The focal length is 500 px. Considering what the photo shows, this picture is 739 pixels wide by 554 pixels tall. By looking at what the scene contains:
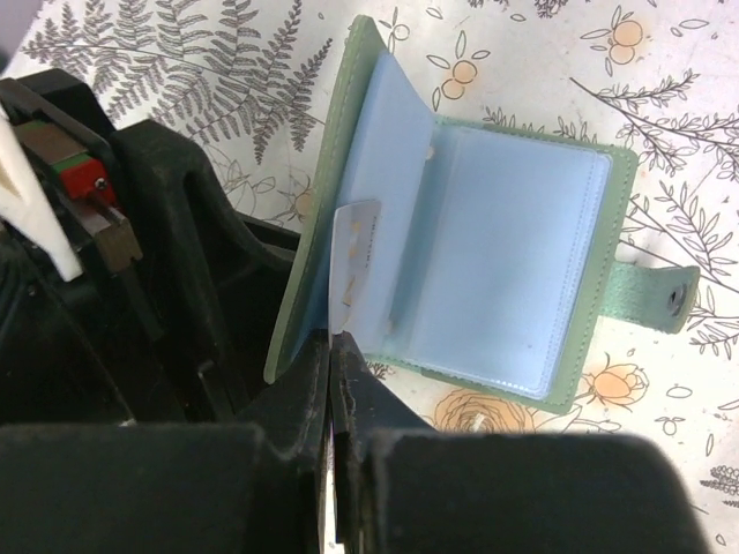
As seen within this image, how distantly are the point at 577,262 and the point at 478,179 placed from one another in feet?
0.160

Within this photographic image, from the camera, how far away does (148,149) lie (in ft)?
0.293

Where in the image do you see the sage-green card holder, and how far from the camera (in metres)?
[509,266], 0.194 metres

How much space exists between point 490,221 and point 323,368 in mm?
111

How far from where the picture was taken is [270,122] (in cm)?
21.8

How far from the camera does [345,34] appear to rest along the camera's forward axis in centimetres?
21.2

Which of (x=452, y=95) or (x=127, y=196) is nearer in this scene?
(x=127, y=196)

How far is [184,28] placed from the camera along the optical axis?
8.78 inches

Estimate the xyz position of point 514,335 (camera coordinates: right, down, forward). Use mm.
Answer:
(55, 22, 194)

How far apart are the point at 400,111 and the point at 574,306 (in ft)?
0.323

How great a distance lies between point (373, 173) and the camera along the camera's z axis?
0.508 feet

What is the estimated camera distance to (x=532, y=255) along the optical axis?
194 mm

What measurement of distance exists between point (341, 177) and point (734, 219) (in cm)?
15.0

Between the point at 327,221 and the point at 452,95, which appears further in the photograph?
the point at 452,95

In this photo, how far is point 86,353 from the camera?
0.327 feet

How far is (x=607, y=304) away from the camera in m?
0.197

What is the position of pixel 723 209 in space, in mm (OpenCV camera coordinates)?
(130, -25, 192)

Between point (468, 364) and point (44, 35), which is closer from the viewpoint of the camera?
point (468, 364)

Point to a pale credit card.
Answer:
(353, 266)
